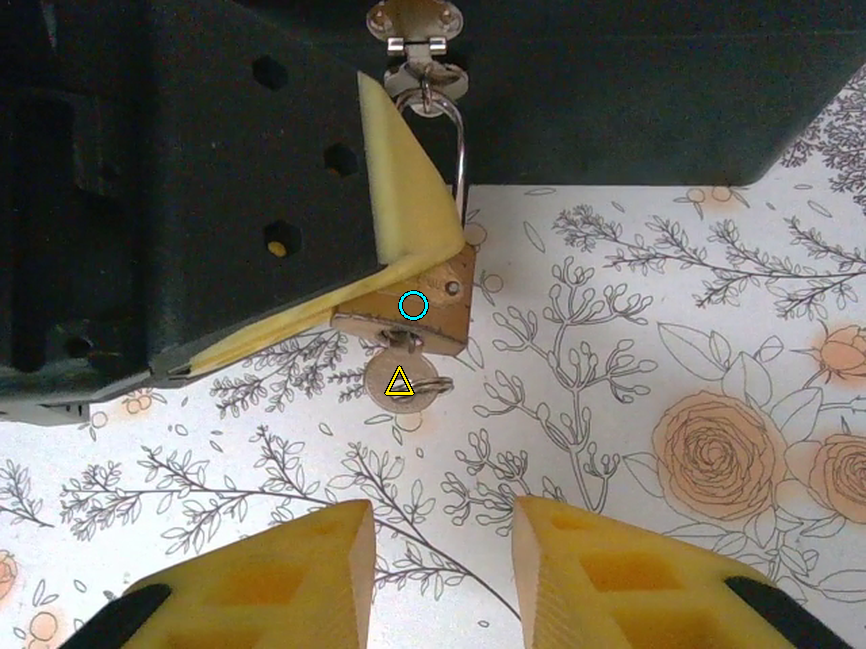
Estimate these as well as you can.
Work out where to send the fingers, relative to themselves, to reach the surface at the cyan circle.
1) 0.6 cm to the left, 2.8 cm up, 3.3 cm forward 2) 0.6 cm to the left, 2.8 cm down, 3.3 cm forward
1
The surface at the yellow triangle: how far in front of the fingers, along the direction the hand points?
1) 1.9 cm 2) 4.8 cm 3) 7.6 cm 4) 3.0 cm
4
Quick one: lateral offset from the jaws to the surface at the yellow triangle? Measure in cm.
0.9 cm to the left
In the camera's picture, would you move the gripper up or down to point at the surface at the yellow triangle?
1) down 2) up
2
